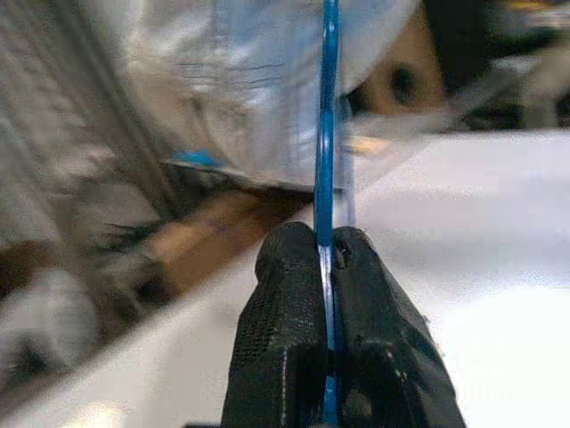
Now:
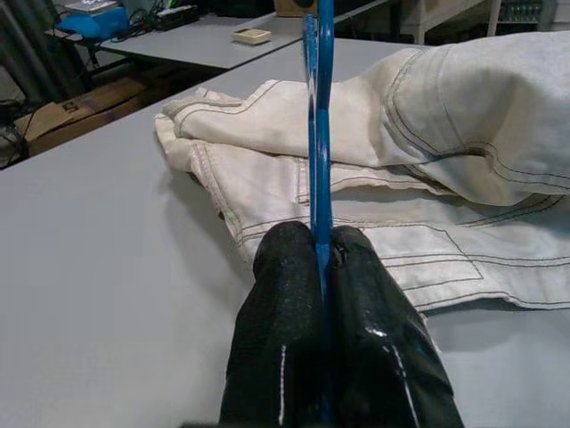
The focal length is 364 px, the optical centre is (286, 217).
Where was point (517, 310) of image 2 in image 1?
out of view
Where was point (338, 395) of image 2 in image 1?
on the gripper
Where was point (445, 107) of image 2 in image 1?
out of view
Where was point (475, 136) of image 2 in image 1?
out of view
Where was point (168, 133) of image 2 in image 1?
hidden
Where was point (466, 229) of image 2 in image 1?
out of view
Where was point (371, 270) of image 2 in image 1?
on the gripper
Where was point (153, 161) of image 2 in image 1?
hidden
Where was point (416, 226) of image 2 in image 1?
out of view
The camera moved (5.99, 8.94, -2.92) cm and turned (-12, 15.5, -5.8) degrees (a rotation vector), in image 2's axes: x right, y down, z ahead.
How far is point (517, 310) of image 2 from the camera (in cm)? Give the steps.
Match in image 1: out of view, so can't triangulate
Estimated depth: about 20.9 cm
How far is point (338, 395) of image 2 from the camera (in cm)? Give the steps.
Match in image 1: it moves with the camera, so can't triangulate
Estimated depth: about 6.5 cm
